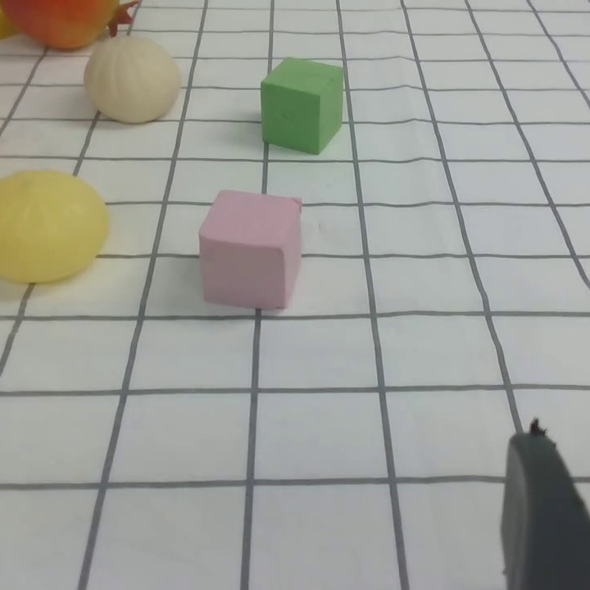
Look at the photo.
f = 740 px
I'd like the distance from the camera to the pink cube.
A. 15 centimeters B. 29 centimeters C. 8 centimeters
B

Give your best guess for how wide the pink cube is.
A. 7 centimeters B. 2 centimeters C. 4 centimeters
C

Tell me how far it is between the pink cube near <251, 226> and the yellow bun near <39, 224>.
A. 17 centimeters B. 33 centimeters C. 8 centimeters
C

